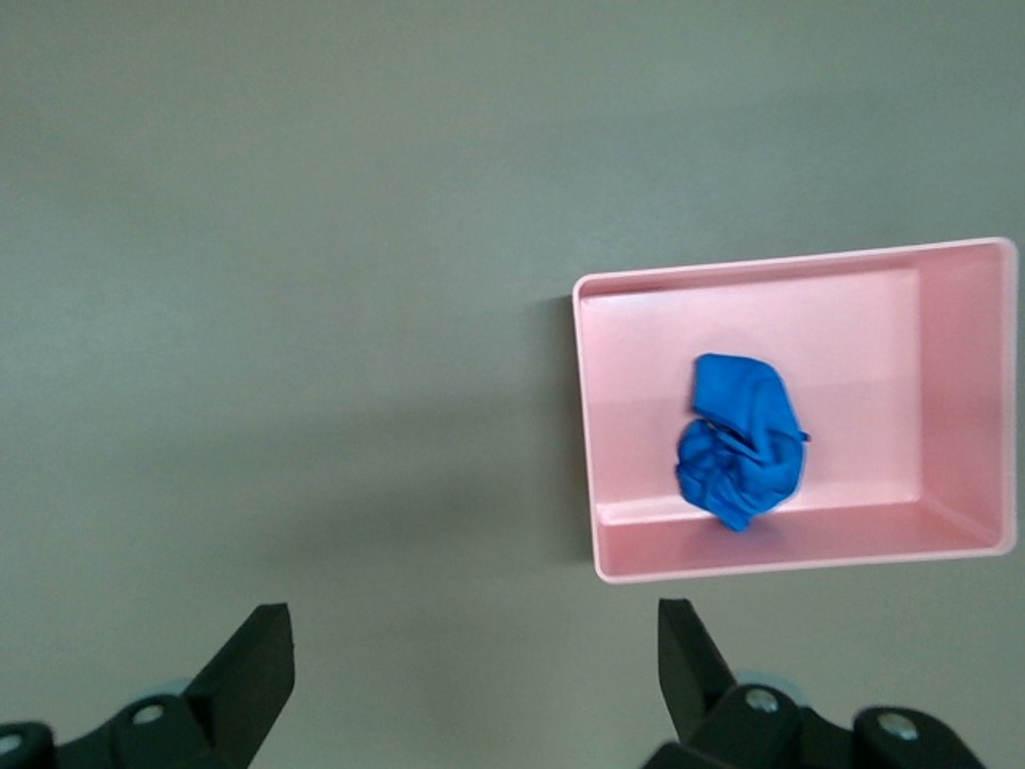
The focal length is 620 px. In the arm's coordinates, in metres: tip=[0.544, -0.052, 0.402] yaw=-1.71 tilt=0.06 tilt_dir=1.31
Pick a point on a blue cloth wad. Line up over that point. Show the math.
Blue cloth wad: pixel (742, 452)
Spot straight below the gripper: (525, 404)
Error right in the image ≈ 0.181 m
Error up in the image ≈ -0.034 m
Image right, in the arm's axes = (cos(yaw), sin(yaw)) = (cos(-1.71), sin(-1.71)) = (-0.139, -0.990)
Image up, in the arm's axes = (-sin(yaw), cos(yaw)) = (0.990, -0.139)
Move = error right * image right + error up * image up = 0.181 * (-0.139, -0.990) + (-0.034) * (0.990, -0.139) = (-0.059, -0.174) m
Target = tip + move = (0.544, -0.052) + (-0.059, -0.174) = (0.485, -0.226) m
Distance to move = sqrt((-0.059)^2 + (-0.174)^2) = 0.184 m
Lined up to begin with (within 0.02 m)? 0.184 >= 0.02, so no
